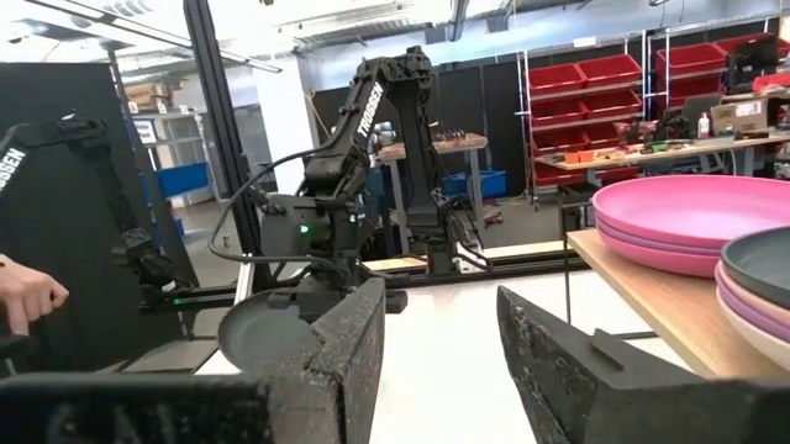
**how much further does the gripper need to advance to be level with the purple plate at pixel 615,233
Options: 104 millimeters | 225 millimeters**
225 millimeters

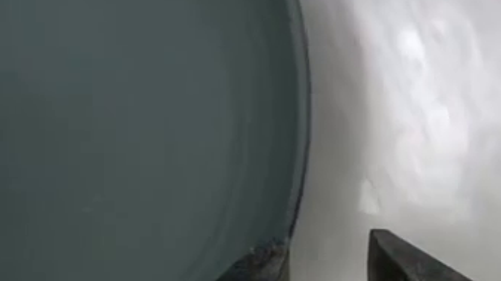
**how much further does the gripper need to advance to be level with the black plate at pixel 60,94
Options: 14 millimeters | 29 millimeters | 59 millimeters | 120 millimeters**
59 millimeters

